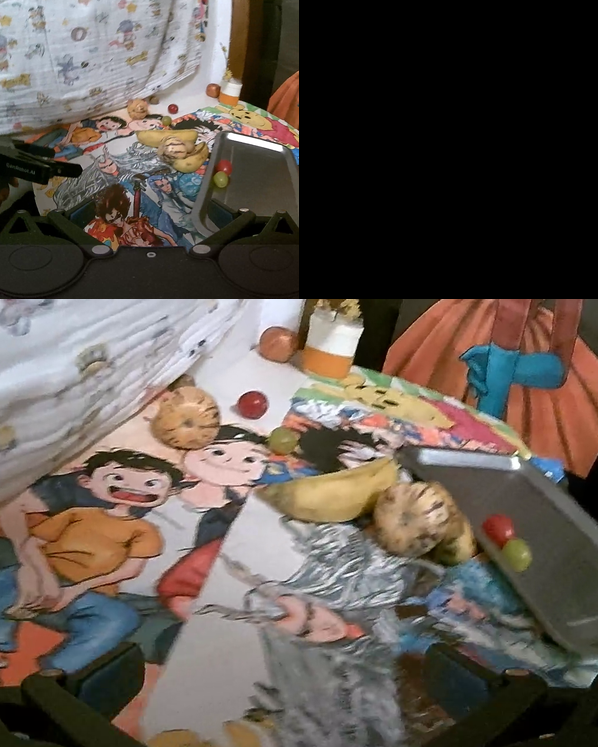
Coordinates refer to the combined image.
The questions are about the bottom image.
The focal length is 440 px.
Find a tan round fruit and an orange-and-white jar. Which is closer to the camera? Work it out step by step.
Tan round fruit: at (186, 416), depth: about 33.3 cm
Orange-and-white jar: at (333, 348), depth: about 61.0 cm
Comparison: 33.3 < 61.0
Answer: tan round fruit
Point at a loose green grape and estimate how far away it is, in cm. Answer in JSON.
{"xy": [283, 440], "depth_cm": 37.4}
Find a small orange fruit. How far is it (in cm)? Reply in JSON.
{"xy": [278, 343], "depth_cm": 64.4}
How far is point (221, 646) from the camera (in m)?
0.20
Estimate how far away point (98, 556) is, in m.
0.23
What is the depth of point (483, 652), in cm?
22.3
